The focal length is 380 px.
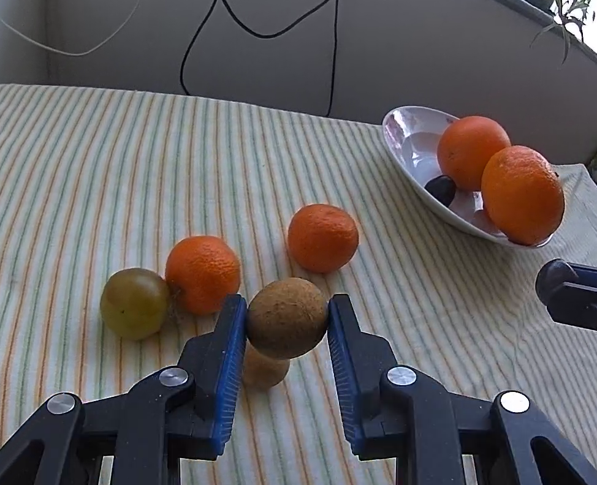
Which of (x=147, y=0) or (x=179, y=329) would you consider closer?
(x=179, y=329)

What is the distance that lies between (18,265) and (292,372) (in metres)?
0.153

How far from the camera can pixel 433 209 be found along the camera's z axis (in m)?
0.272

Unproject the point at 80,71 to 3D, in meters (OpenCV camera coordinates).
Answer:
(-0.306, -0.234, 0.424)

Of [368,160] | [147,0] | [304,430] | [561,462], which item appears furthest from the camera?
[147,0]

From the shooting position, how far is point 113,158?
229 mm

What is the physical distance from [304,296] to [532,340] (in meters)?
0.201

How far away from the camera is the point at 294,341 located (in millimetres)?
112

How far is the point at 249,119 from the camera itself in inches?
11.77

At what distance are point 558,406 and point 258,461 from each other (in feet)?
0.633

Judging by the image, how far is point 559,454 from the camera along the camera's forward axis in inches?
2.05

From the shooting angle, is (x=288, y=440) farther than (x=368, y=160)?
No

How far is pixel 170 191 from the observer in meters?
0.227

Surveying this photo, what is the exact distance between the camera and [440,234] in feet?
0.888

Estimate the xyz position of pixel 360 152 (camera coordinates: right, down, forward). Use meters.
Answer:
(0.053, -0.076, 0.313)

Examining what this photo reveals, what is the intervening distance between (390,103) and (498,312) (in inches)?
16.98

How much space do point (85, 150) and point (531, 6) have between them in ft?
2.193

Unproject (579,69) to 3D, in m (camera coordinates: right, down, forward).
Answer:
(0.580, -0.334, 0.549)

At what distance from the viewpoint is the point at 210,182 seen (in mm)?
239

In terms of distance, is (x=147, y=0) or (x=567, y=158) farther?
(x=567, y=158)

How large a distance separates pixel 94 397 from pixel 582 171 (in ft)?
2.127

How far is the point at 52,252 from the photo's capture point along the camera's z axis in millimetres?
172

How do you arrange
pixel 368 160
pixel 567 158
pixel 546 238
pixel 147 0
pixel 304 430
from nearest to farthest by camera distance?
1. pixel 304 430
2. pixel 546 238
3. pixel 368 160
4. pixel 147 0
5. pixel 567 158
